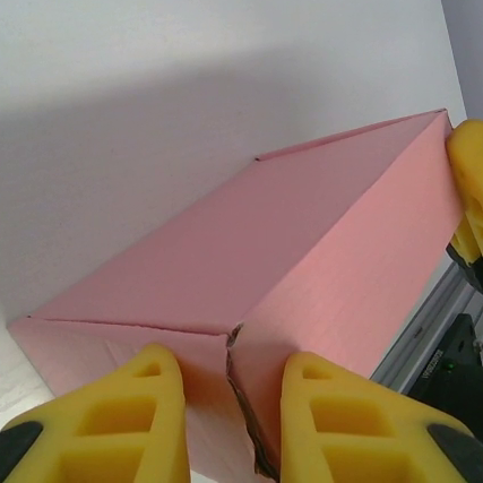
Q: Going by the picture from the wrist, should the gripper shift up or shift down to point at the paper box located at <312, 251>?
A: Needs to go up.
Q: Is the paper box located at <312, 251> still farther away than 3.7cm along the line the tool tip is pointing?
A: No.
